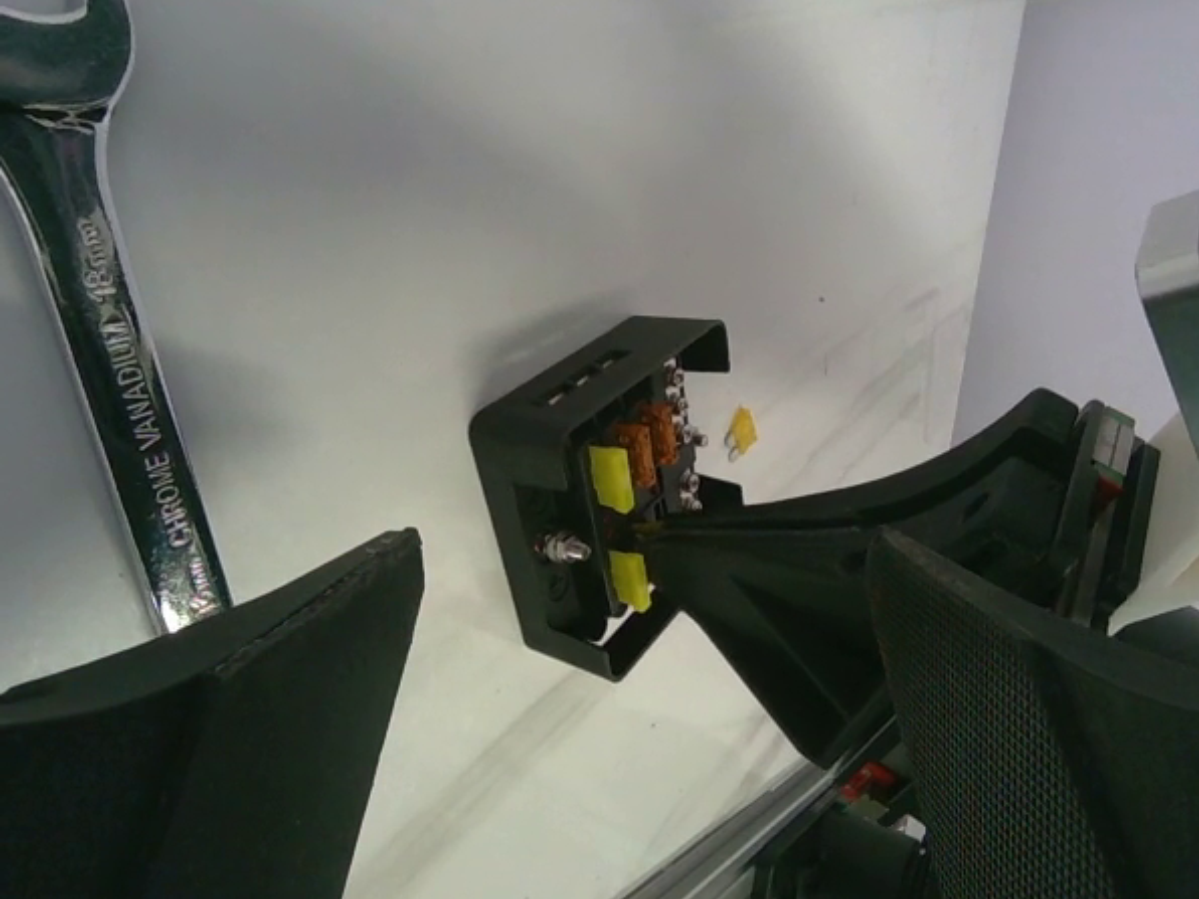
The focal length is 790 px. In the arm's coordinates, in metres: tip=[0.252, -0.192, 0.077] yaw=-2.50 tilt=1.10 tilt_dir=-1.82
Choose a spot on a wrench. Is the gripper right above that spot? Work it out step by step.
Wrench: at (65, 63)
Where the gripper would land: (365, 474)
Gap right in the image ≈ -0.050 m
Gap up in the image ≈ 0.082 m
Image right, in the arm's axes = (cos(yaw), sin(yaw)) = (cos(-2.50), sin(-2.50)) = (-0.801, -0.598)
Image up, in the arm's axes = (-sin(yaw), cos(yaw)) = (0.598, -0.801)
Move = gap right * image right + gap up * image up = -0.050 * (-0.801, -0.598) + 0.082 * (0.598, -0.801) = (0.089, -0.036) m
Goal = tip + move = (0.252, -0.192) + (0.089, -0.036) = (0.341, -0.228) m
Distance to move = sqrt(0.089^2 + (-0.036)^2) = 0.096 m
Lined up (within 0.02 m)? 0.096 >= 0.02, so no
